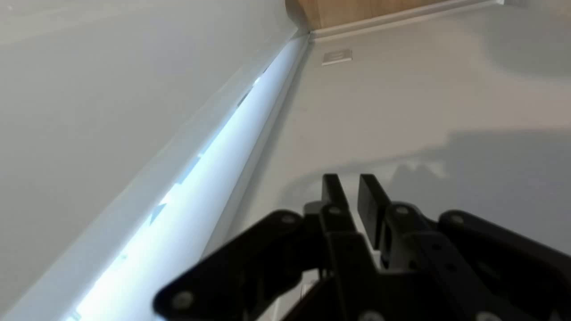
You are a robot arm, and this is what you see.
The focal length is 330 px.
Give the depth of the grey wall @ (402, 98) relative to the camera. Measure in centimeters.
The estimated depth of the grey wall @ (402, 98) from the camera is 47.8 centimeters.
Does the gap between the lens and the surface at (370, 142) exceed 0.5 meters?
Nope.
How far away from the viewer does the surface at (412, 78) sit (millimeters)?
Seen from the camera, the surface at (412, 78) lies at a depth of 540 millimeters.
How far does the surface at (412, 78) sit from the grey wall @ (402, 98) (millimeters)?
The Euclidean distance from the grey wall @ (402, 98) to the surface at (412, 78) measures 87 millimeters.
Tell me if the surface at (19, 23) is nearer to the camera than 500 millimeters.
Yep.
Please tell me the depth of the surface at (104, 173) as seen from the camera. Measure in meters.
Seen from the camera, the surface at (104, 173) lies at a depth of 0.250 meters.
